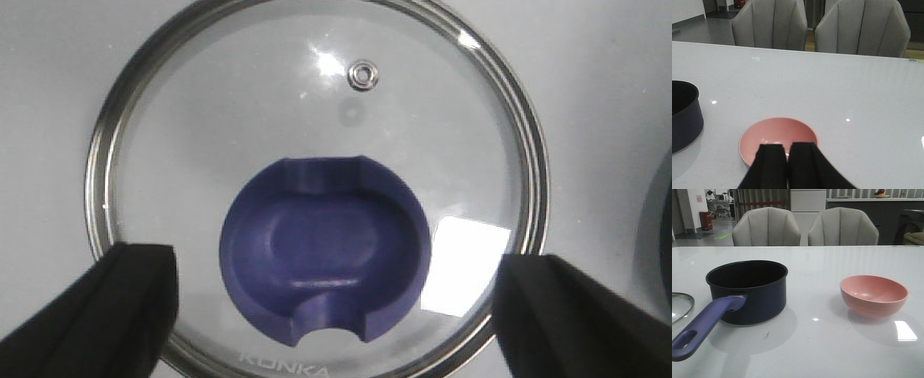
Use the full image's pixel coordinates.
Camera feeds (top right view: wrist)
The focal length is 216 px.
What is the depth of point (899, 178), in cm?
36.7
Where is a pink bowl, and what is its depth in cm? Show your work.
Location: (774, 131)
Endpoints: (738, 147), (812, 129)
Size in pixels = √((812 − 738)² + (147 − 129)²) = 76 px
Real size ≈ 13.3 cm
Distance = focal length × real size / size in pixels = 216 × 13.3 / 76 = 37.8 cm
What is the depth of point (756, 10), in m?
1.351
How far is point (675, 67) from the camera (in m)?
0.794
